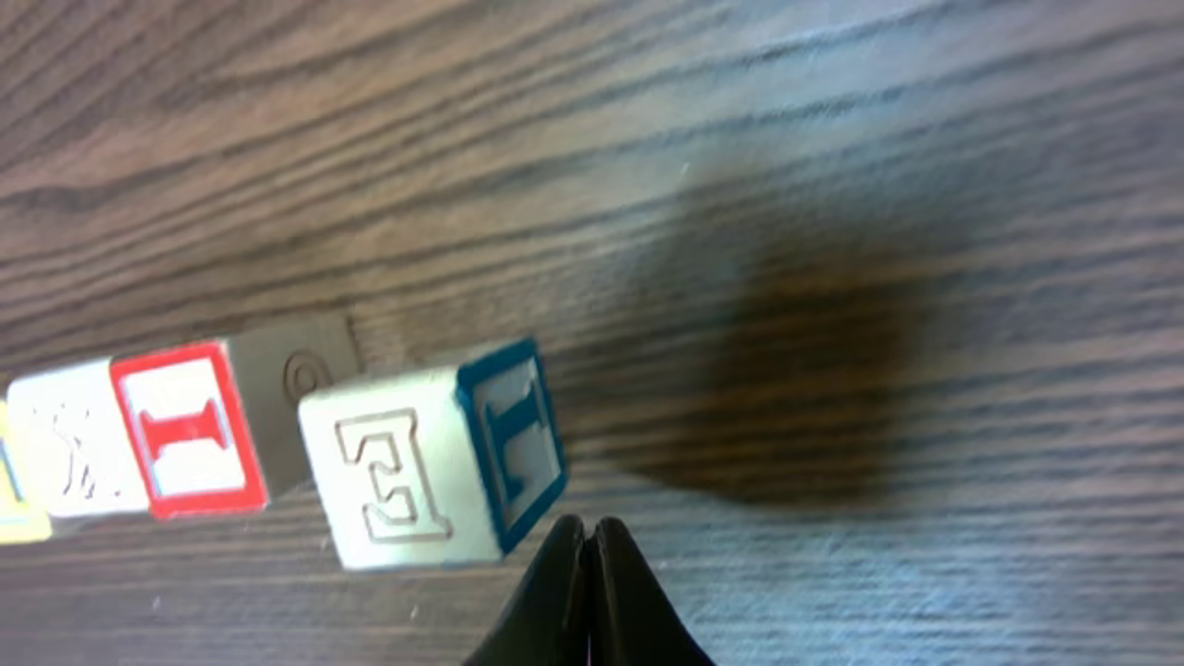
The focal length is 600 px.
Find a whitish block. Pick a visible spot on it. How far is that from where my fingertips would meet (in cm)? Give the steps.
Where the fingertips would meet: pixel (585, 550), depth ~ 9.5 cm
Whitish block: pixel (433, 444), depth ~ 8.8 cm
Ahead = object depth - fingertip depth = 8.8 - 9.5 = -0.7 cm
Right of the fingertips ~ -2.2 cm
Down from the fingertips ~ -1.8 cm
Total distance = sqrt(ahead**2 + right**2 + down**2) = sqrt((-0.7)**2 + (-2.2)**2 + (-1.8)**2) = 2.9 cm
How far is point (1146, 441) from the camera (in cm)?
8.7
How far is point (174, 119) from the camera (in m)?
0.131
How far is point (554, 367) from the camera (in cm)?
11.3
